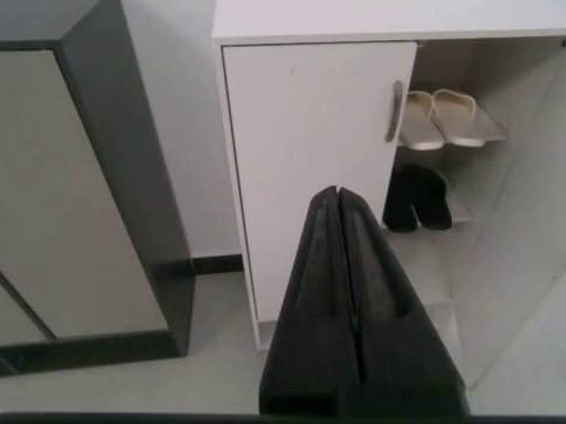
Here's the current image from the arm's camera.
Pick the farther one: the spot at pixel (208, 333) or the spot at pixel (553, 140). The spot at pixel (208, 333).
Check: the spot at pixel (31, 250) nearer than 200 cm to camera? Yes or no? Yes.
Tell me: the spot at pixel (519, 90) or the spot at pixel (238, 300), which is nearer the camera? The spot at pixel (519, 90).
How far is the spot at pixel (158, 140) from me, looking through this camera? 88 cm.
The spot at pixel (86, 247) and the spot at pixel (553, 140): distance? 79 cm.
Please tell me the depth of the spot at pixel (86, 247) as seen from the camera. 70 cm.
